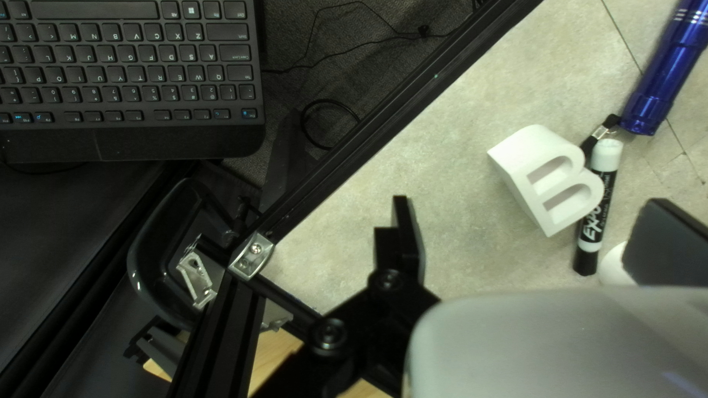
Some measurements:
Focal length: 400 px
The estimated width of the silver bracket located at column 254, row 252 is 1.0 inches.
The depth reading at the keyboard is 15.8 inches.
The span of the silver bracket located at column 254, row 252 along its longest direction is 1.4 inches.
